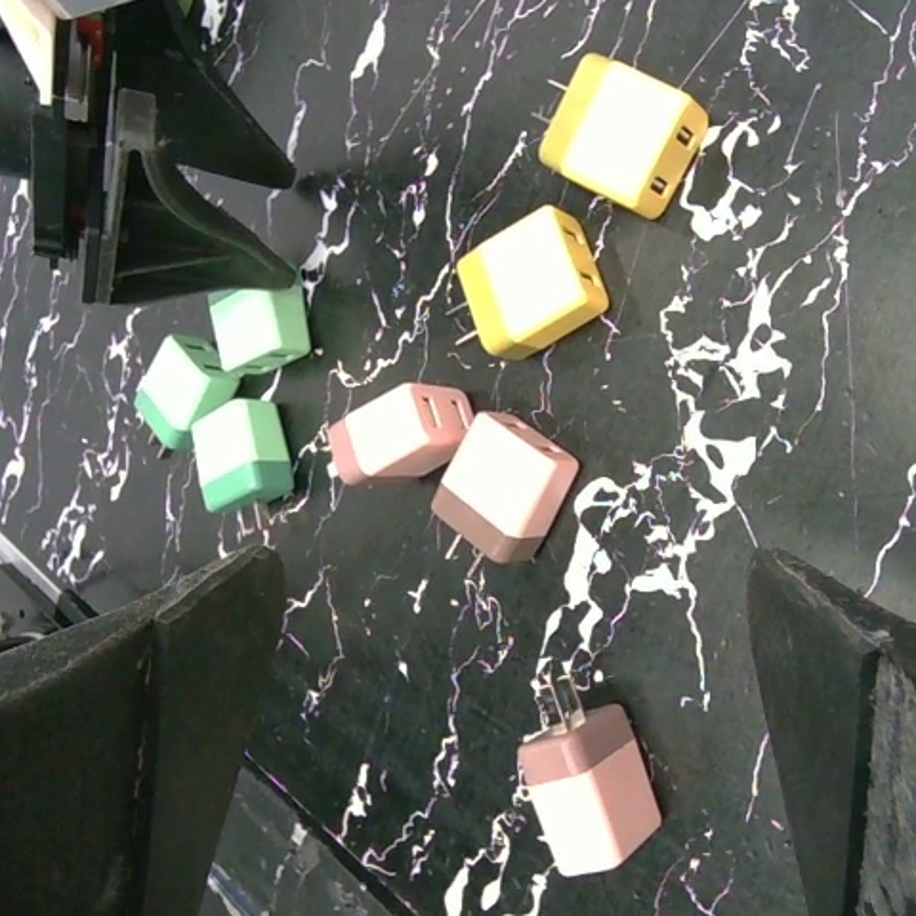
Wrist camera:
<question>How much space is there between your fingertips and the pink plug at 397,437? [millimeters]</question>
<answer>173</answer>
